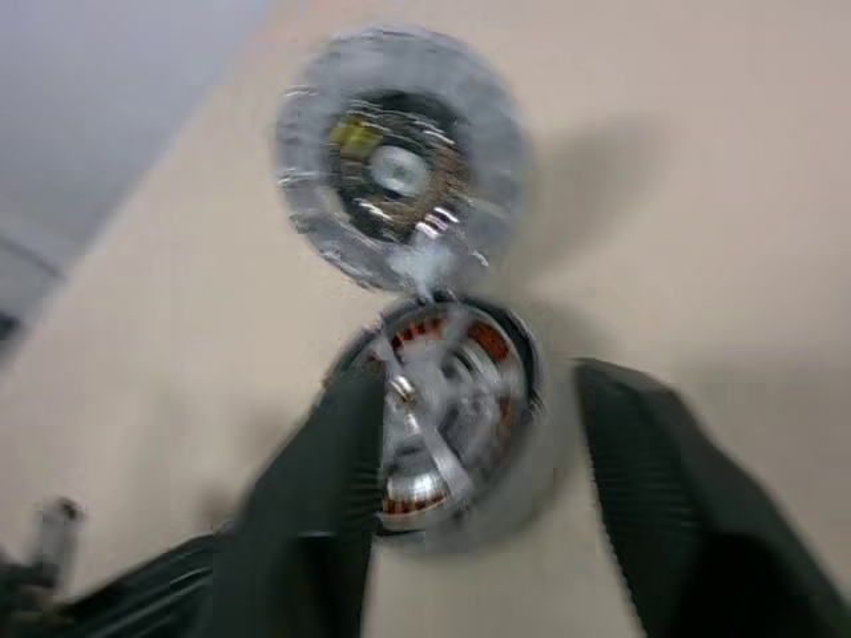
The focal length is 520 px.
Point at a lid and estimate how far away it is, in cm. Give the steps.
Pixel: (403, 145)
Edge pixels: (401, 28), (401, 291)
Apparent size = 291 - 28 = 263 px
Physical size ≈ 9.0 cm
Distance = focal length * physical size / apparent size = 520 * 9.0 / 263 = 17.8 cm
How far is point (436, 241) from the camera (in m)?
0.192
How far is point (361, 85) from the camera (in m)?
0.174
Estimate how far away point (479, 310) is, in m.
0.185
